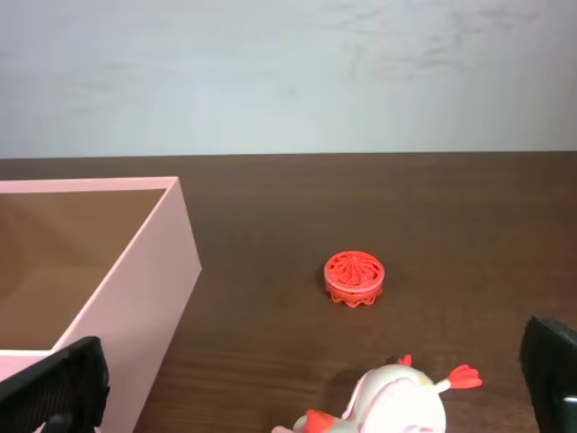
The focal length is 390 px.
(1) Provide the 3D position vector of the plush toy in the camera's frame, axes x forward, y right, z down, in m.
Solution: (0.211, 0.055, 0.103)
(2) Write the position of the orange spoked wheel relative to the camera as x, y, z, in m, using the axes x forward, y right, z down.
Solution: (0.348, 0.052, 0.046)
